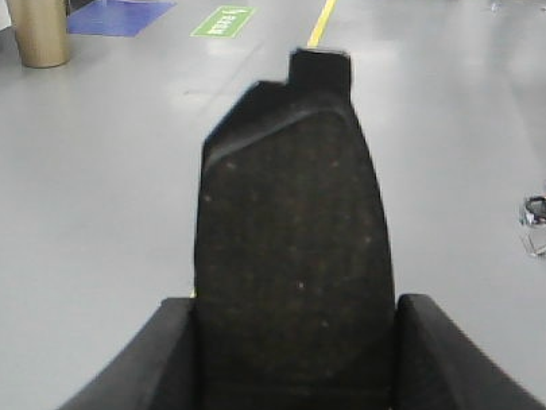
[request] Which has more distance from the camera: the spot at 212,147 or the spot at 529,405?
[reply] spot at 212,147
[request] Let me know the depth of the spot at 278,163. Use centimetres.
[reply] 11.9
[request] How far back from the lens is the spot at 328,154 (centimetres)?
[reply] 11.9
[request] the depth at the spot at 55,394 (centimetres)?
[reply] 151.7
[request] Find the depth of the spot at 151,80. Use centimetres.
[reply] 330.6
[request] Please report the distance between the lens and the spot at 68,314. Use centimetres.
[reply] 175.6
